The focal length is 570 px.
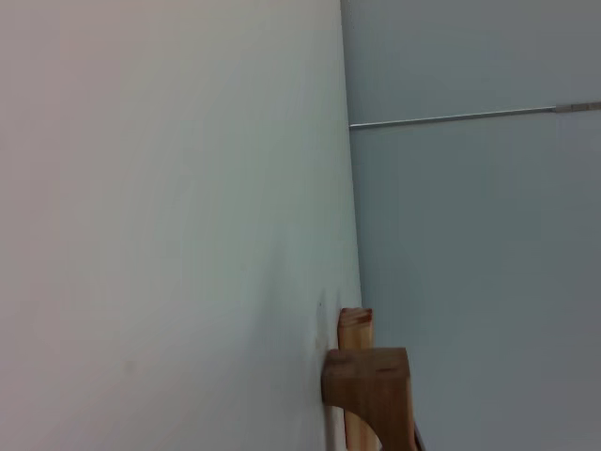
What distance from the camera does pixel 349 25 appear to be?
0.47 m

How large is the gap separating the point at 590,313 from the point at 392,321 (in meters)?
0.17

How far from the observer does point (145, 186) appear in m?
0.07

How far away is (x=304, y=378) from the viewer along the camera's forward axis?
0.17 m

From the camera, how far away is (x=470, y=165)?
0.48m

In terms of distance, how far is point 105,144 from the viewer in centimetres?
5.9

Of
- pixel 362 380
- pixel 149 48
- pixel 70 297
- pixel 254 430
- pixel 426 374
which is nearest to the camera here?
pixel 70 297

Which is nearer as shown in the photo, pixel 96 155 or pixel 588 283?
pixel 96 155

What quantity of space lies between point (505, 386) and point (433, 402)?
2.57 inches

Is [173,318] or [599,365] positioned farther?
[599,365]

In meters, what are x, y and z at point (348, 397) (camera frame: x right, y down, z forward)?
(0.018, 0.057, 0.192)

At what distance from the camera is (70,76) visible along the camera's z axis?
0.05 m

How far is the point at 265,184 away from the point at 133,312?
0.07m

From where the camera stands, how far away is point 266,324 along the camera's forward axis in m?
0.12

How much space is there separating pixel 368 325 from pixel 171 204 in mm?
207

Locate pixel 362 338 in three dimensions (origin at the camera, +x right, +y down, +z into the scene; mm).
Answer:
(31, 51, 266)

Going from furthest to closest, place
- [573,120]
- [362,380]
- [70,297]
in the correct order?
1. [573,120]
2. [362,380]
3. [70,297]

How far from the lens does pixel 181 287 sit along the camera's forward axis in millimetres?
76

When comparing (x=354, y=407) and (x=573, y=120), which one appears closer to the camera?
(x=354, y=407)

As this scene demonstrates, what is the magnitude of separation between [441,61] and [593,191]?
16.1cm

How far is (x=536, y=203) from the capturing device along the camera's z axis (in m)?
0.48

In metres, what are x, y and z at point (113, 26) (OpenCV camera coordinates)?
(-0.020, -0.022, 0.062)

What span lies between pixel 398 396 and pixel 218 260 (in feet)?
0.37
